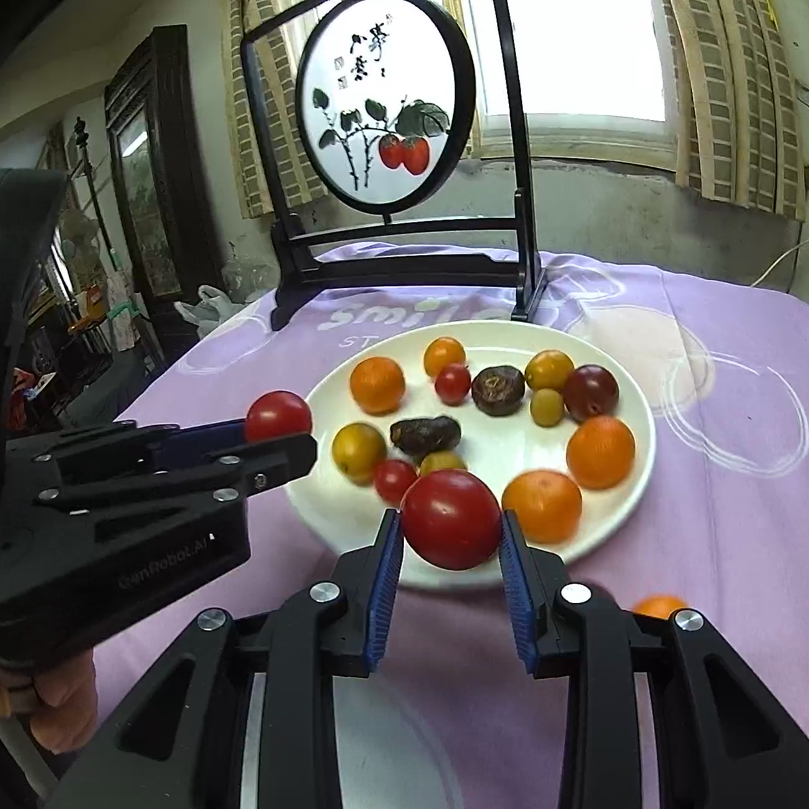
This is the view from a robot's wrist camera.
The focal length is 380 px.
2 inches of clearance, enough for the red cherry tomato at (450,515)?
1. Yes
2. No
1.
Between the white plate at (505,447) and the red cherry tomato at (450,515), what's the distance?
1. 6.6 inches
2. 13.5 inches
1.
